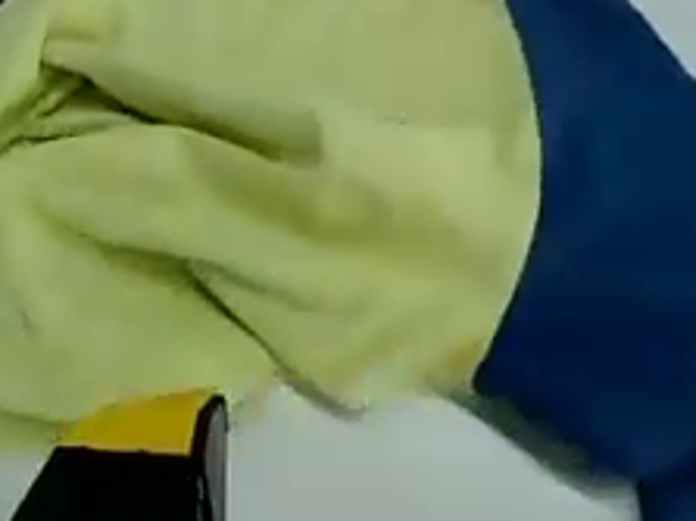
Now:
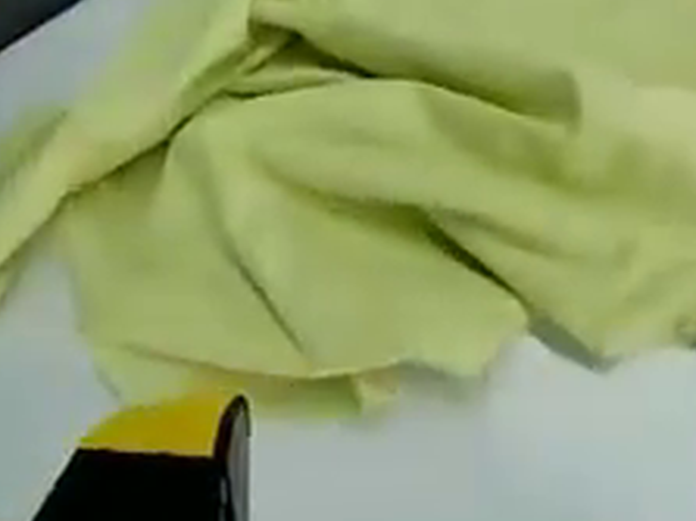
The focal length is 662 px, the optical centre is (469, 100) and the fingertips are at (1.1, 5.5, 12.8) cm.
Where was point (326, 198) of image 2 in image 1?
[99, 246]
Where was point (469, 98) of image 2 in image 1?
[227, 144]
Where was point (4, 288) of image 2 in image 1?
out of view
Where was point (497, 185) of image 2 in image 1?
[247, 234]
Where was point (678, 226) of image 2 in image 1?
[426, 272]
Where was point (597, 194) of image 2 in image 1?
[340, 242]
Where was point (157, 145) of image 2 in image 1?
out of view
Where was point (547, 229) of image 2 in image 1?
[291, 279]
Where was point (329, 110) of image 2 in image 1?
[104, 158]
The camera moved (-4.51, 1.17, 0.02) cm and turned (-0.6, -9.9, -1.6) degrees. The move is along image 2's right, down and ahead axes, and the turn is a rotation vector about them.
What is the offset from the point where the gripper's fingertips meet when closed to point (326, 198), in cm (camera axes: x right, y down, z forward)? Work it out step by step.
Same point in image 1: (99, 246)
Lens distortion: too large to triangulate
Estimated depth ≈ 21.4 cm
Right of the camera ≈ -4.8 cm
Down from the camera ≈ 3.2 cm
From the fingertips = (right, down, depth) - fingertips = (-4.8, 3.2, 21.4) - (1.1, 5.5, 12.8) = (-5.9, -2.3, 8.6) cm
Between the fingers? no
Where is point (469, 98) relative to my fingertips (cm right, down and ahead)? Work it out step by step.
Same point in image 1: (227, 144)
Lens distortion: too large to triangulate
Estimated depth ≈ 22.6 cm
Right of the camera = (x - centre x) * depth / focal length = (469 - 469) * 22.6 / 662 = 0.0 cm
Down from the camera = (y - centre y) * depth / focal length = (98 - 100) * 22.6 / 662 = -0.1 cm
From the fingertips = (right, down, depth) - fingertips = (0.0, -0.1, 22.6) - (1.1, 5.5, 12.8) = (-1.1, -5.6, 9.8) cm
Between the fingers? no
